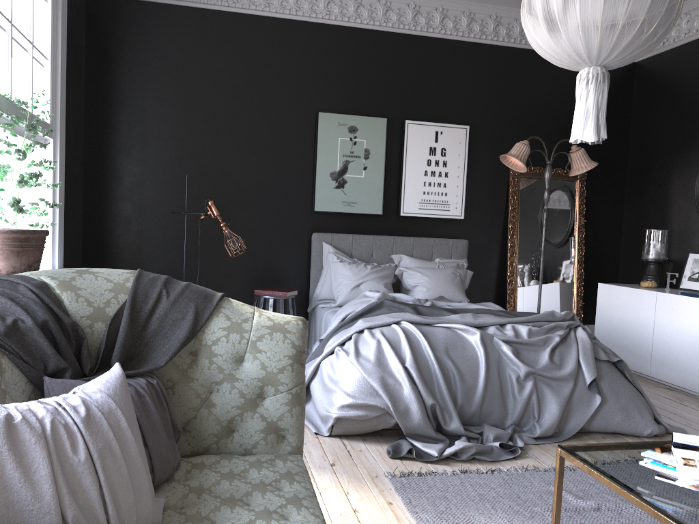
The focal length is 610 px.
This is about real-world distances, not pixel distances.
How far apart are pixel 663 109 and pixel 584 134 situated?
449cm

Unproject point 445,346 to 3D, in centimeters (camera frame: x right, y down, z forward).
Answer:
(66, 50, 416)

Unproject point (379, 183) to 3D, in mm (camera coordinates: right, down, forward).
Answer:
(327, -993, 6660)

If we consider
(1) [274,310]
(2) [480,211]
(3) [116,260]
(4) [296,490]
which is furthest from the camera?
(2) [480,211]

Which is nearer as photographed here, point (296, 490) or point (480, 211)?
point (296, 490)

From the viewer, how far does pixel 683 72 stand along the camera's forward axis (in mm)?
6540

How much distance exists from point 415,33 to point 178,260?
356 cm

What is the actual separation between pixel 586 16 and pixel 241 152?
4157 millimetres

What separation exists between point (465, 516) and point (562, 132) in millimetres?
5494

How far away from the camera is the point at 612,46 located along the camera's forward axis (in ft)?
9.69

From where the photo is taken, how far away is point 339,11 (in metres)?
6.41

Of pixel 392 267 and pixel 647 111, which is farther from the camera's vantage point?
pixel 647 111

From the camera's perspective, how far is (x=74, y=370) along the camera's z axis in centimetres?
203

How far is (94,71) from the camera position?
598cm

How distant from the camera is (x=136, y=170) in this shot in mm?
6147

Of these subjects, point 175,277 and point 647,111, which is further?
point 647,111

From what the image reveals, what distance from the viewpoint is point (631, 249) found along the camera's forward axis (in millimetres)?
7260

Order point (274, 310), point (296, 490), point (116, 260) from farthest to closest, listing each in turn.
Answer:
point (274, 310)
point (116, 260)
point (296, 490)

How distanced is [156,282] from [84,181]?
4184 mm

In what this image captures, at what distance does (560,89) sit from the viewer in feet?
23.3

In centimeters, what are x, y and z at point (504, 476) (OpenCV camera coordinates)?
(86, 113, 338)

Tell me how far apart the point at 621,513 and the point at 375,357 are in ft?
5.48

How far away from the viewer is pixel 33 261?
11.3 feet
